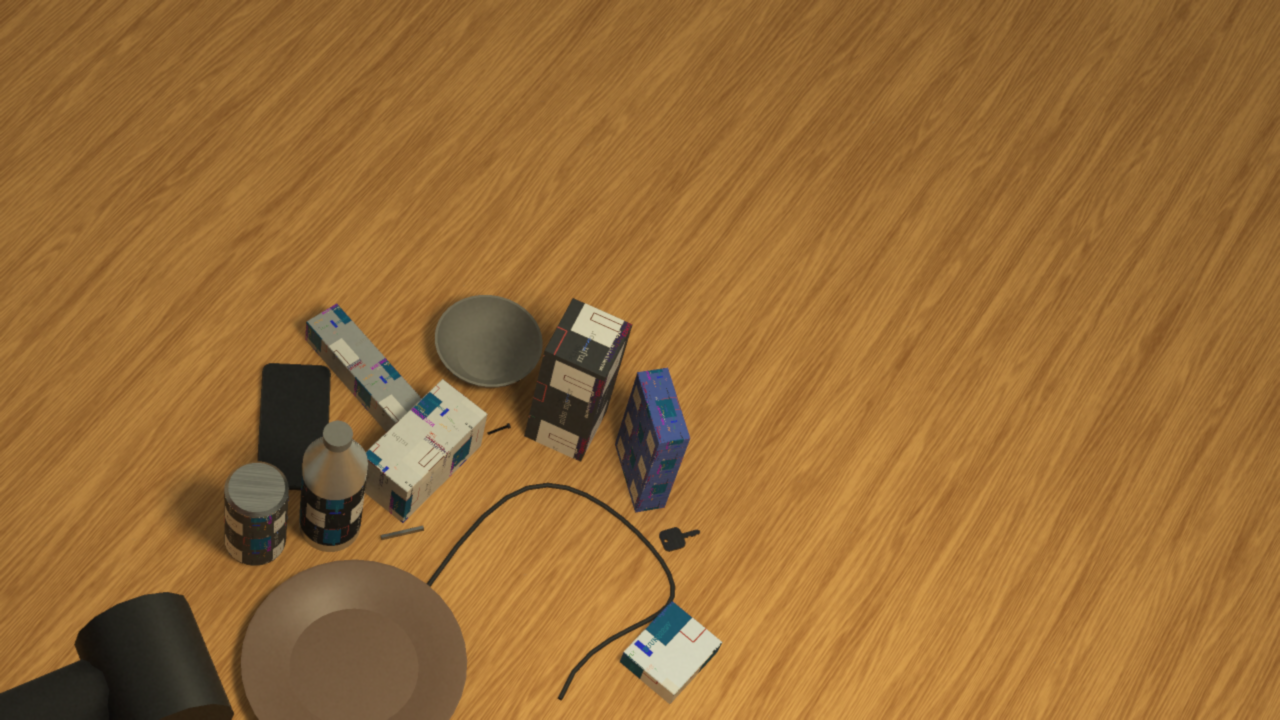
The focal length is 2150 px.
<question>What distance separates the key at x=675, y=538 from the bowl at x=488, y=341?</question>
<answer>about 0.32 m</answer>
<question>Give the depth of the key at x=675, y=538 relative to the camera.</question>
<answer>about 2.41 m</answer>
<question>Does point x=173, y=522 sit beyond the 1 m mark from the camera?</question>
<answer>yes</answer>
<question>Let me know whether the bowl at x=488, y=341 is farther from the camera than 1 m.</question>
<answer>yes</answer>
<question>So how far away from us is point x=668, y=545 in this picture?</question>
<answer>about 2.40 m</answer>
<question>Please compute the straight-line distance between the box at x=577, y=379 and point x=586, y=383.</question>
<answer>about 0.01 m</answer>
<question>In this picture, how far from the camera is the box at x=577, y=379?</question>
<answer>about 2.31 m</answer>
